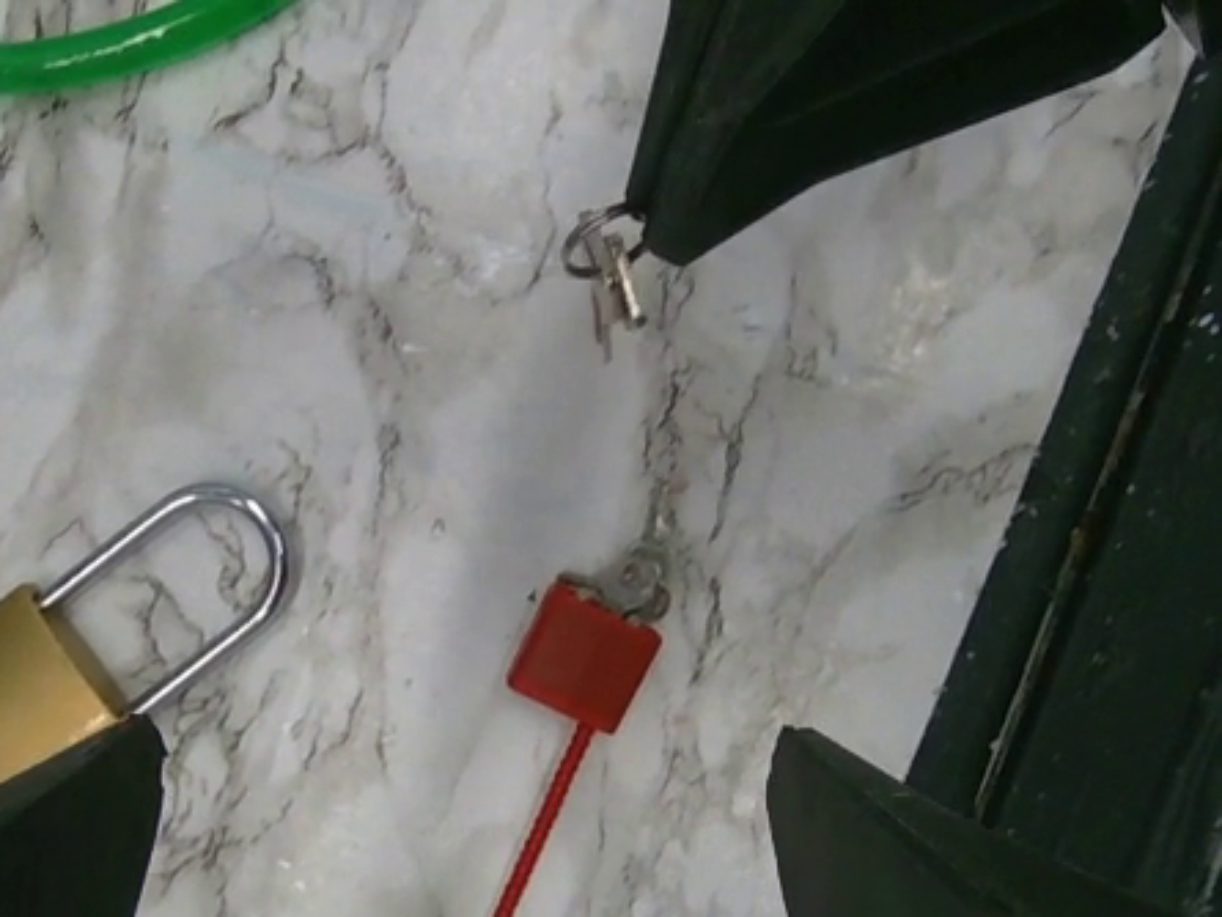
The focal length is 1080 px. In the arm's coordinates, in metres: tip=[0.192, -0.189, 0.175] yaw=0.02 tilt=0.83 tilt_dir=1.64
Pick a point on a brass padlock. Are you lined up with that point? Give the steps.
Brass padlock: pixel (17, 690)
Spot straight below the gripper: (516, 670)
Error right in the image: about -0.139 m
Error up in the image: about -0.006 m
Image right, in the arm's axes = (cos(yaw), sin(yaw)) = (cos(0.02), sin(0.02)) = (1.000, 0.020)
Image up, in the arm's axes = (-sin(yaw), cos(yaw)) = (-0.020, 1.000)
Move = error right * image right + error up * image up = -0.139 * (1.000, 0.020) + (-0.006) * (-0.020, 1.000) = (-0.139, -0.009) m
Target = tip + move = (0.192, -0.189) + (-0.139, -0.009) = (0.053, -0.198) m
Length of the move = sqrt((-0.139)^2 + (-0.009)^2) = 0.139 m
Lined up (within 0.02 m)? 0.139 >= 0.02, so no
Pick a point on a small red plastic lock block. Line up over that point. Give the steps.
Small red plastic lock block: pixel (586, 657)
Spot straight below the gripper: (516, 670)
Error right in the image: about 0.019 m
Error up in the image: about 0.004 m
Image right, in the arm's axes = (cos(yaw), sin(yaw)) = (cos(0.02), sin(0.02)) = (1.000, 0.020)
Image up, in the arm's axes = (-sin(yaw), cos(yaw)) = (-0.020, 1.000)
Move = error right * image right + error up * image up = 0.019 * (1.000, 0.020) + 0.004 * (-0.020, 1.000) = (0.019, 0.004) m
Target = tip + move = (0.192, -0.189) + (0.019, 0.004) = (0.211, -0.185) m
Length of the move = sqrt(0.019^2 + 0.004^2) = 0.019 m
Lined up before moving (within 0.02 m)? 0.019 < 0.02, so yes
